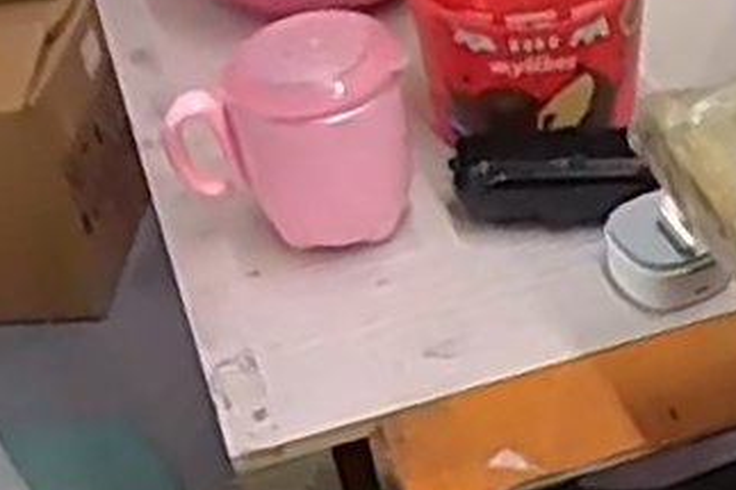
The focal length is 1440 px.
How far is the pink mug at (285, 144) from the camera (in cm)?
68.0
